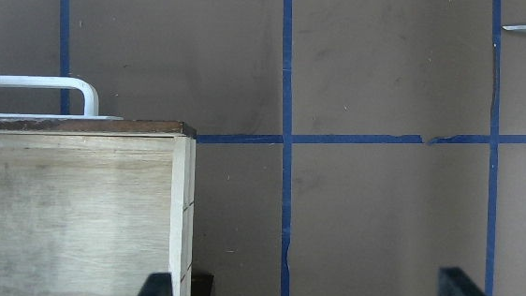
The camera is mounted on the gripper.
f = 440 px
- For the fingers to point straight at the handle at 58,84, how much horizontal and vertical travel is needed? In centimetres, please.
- left 18.2 centimetres, then up 6.5 centimetres
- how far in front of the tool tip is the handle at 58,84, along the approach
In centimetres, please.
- around 19.7 centimetres
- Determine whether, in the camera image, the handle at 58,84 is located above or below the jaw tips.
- above
